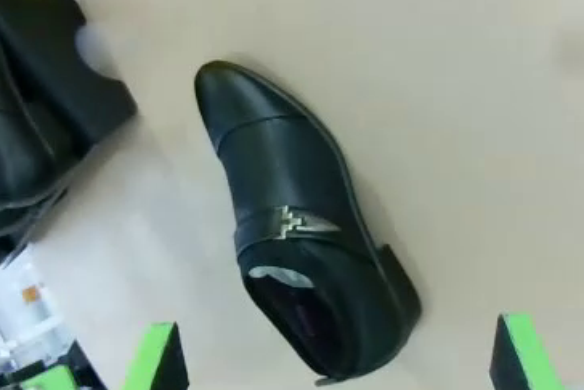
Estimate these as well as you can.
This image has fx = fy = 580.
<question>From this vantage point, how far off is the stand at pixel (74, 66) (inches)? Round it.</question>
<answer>Somewhere near 21 inches.</answer>
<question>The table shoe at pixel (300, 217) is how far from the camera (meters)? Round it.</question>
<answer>It's roughly 0.40 meters from the lens.</answer>
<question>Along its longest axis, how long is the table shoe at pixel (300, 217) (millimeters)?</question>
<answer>I'd say 273 millimeters.</answer>
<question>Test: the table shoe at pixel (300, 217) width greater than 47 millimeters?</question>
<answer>yes</answer>
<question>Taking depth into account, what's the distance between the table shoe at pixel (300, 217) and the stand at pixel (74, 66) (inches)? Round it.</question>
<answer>It comes to 12 inches.</answer>
